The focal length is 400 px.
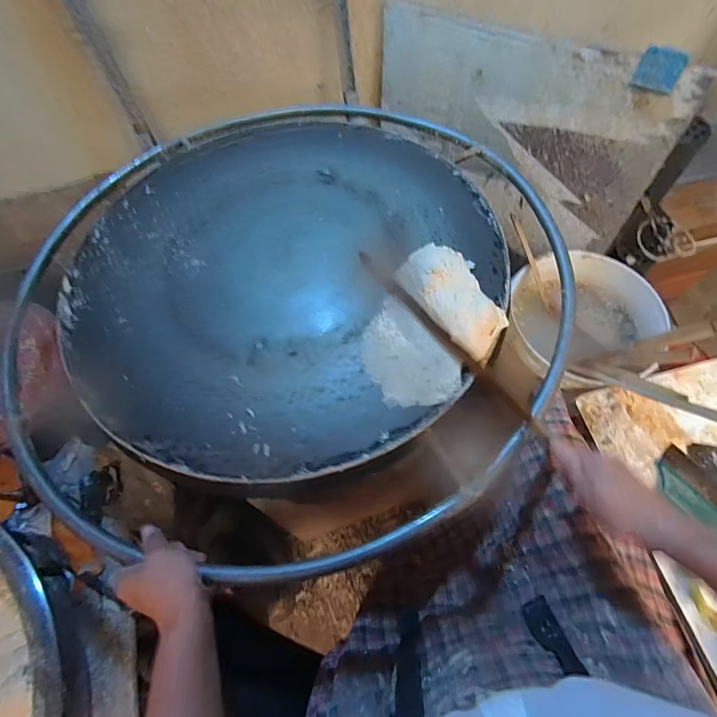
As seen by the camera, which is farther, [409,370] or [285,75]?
[285,75]

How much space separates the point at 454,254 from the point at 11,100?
3.002 ft

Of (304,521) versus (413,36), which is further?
(304,521)

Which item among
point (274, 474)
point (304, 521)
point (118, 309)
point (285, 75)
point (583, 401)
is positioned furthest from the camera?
point (304, 521)

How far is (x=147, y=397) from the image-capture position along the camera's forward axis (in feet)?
1.684

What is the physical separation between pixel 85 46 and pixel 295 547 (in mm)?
1231

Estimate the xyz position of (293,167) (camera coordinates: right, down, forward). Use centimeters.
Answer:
(-11.4, -33.4, 69.5)

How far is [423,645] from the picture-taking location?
479mm

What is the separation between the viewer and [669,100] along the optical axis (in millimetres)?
628

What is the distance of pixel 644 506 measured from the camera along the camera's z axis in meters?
0.359

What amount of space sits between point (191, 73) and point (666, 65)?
2.774 feet

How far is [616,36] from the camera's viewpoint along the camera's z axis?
0.957m

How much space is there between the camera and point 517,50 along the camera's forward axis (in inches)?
27.75

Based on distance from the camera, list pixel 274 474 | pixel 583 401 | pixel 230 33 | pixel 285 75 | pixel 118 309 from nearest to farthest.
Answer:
pixel 274 474, pixel 118 309, pixel 583 401, pixel 230 33, pixel 285 75

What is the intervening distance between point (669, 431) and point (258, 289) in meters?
0.673

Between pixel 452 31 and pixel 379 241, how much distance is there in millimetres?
498

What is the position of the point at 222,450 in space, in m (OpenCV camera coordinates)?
(-0.157, 0.106, 0.475)

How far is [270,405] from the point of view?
494 mm

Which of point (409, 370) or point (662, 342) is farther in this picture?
point (662, 342)

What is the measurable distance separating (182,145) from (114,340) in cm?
45.0

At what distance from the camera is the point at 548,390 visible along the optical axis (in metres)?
0.489

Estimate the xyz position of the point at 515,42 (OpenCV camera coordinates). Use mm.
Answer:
(285, -574, 699)

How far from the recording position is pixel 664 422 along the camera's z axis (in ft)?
2.064
